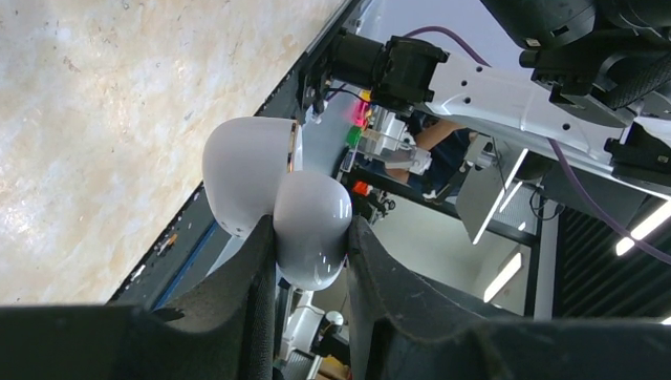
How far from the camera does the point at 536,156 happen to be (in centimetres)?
115.2

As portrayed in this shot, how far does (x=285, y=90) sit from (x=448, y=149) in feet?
3.597

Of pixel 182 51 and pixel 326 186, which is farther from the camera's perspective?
pixel 182 51

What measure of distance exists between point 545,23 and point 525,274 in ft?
16.550

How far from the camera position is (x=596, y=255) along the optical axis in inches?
165.21

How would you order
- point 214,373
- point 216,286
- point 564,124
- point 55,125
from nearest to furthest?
point 214,373
point 216,286
point 55,125
point 564,124

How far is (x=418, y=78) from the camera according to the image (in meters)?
0.522

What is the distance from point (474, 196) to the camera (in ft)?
4.217

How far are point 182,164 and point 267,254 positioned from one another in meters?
0.229

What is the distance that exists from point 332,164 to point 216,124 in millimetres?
647

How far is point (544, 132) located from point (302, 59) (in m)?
0.267

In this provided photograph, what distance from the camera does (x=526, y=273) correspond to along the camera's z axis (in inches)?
188.54

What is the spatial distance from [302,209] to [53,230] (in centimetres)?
15.8

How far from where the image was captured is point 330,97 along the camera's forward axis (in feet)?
2.142

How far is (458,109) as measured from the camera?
50.8 cm

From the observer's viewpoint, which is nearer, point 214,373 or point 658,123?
point 214,373

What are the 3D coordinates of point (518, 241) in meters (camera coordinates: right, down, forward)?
(1.961, 0.553, 4.983)

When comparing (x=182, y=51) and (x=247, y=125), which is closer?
(x=247, y=125)

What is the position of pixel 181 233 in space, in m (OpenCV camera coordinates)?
(-0.124, 0.035, 0.361)

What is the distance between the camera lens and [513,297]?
4688mm

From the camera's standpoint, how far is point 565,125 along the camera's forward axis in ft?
1.514

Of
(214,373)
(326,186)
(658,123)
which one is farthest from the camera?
(658,123)

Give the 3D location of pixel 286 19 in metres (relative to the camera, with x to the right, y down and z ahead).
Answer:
(-0.045, -0.155, 0.403)
